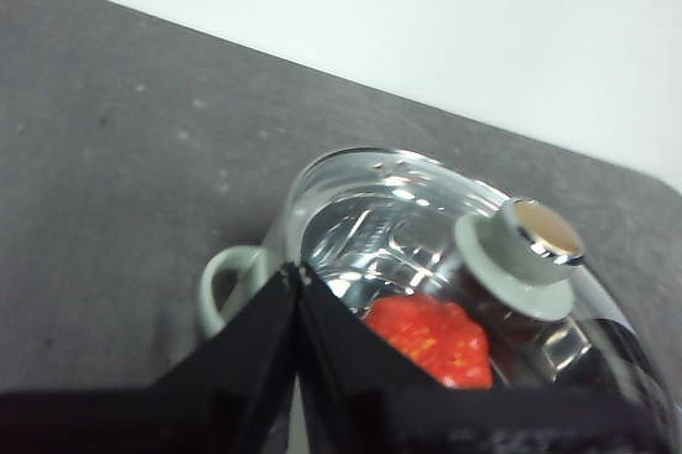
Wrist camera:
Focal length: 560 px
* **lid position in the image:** column 385, row 223
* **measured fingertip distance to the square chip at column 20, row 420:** No square chip visible.
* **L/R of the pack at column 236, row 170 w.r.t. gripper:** No pack in this image.
